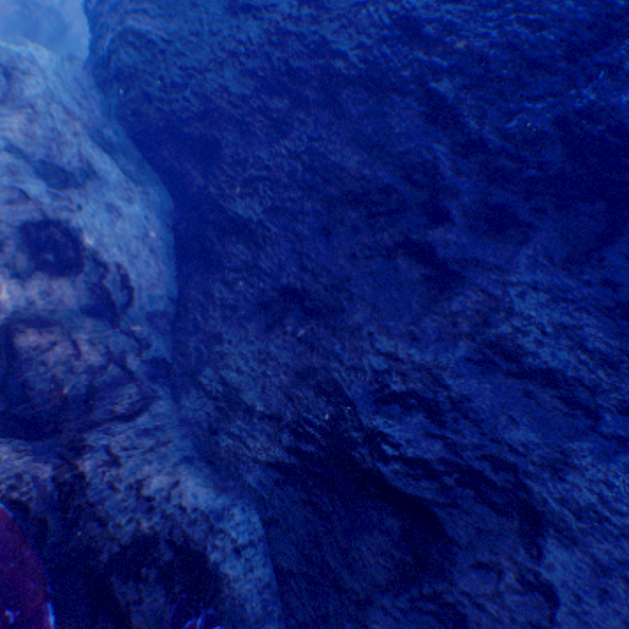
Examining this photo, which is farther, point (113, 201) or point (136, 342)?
point (113, 201)

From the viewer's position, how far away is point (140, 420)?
4.35 metres

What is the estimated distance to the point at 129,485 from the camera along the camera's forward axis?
3.81m

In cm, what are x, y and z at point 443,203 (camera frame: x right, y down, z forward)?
(98, -81, 459)

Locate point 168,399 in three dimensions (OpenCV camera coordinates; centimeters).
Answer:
(-126, 74, 472)

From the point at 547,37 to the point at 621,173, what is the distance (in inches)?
42.6

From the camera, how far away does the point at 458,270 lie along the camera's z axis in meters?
4.44

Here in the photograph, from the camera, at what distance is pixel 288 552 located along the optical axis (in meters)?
3.91

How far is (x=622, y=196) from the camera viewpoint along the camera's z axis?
166 inches

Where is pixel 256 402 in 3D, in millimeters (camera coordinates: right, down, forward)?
(-470, 722, 4421)

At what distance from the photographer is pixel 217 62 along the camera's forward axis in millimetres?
5552

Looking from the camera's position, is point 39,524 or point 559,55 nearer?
point 39,524

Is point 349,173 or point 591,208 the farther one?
point 349,173

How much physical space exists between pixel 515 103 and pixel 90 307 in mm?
3804

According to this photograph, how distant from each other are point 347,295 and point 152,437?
6.33 ft

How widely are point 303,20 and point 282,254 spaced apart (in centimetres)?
200

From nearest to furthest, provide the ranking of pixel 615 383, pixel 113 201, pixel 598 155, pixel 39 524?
pixel 39 524 < pixel 615 383 < pixel 598 155 < pixel 113 201

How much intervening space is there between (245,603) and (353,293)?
251 centimetres

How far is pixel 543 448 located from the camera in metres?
3.72

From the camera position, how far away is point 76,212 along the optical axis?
5269 millimetres

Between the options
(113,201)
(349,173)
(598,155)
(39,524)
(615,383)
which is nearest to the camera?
(39,524)

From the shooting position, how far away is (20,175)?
513 centimetres

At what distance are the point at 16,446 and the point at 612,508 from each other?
4.03 metres
